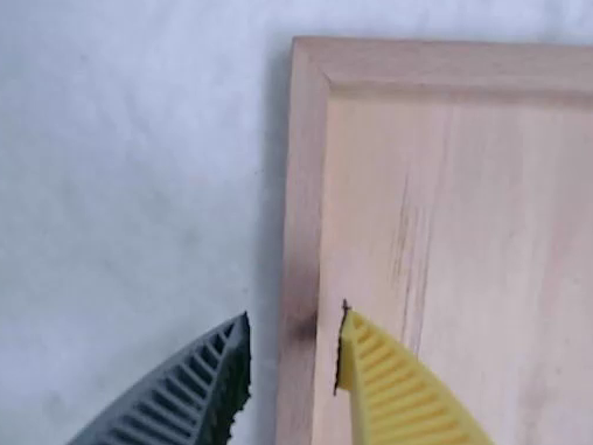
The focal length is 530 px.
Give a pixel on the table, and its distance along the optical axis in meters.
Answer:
(85, 136), 0.132 meters

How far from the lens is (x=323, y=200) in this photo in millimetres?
131

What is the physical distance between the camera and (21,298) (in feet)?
0.45

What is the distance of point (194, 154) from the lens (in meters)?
0.13

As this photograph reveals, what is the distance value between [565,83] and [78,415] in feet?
0.48

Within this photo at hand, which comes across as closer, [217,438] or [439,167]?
[217,438]

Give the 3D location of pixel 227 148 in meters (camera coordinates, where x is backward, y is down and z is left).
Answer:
(-0.131, -0.018, 0.017)

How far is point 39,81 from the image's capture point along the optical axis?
0.430 ft

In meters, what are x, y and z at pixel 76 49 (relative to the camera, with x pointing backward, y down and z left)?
(-0.130, -0.042, 0.054)

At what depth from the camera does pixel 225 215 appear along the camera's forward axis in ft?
0.44

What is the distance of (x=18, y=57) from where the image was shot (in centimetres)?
13.1

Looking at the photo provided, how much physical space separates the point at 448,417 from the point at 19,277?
110 mm

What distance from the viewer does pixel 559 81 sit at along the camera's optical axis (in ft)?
0.41

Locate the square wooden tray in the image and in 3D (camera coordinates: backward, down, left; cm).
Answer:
[305, 171], at (-12.8, -1.2, -0.2)

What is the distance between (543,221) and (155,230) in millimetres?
96

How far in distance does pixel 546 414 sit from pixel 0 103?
0.16m

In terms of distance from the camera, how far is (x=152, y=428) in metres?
0.09
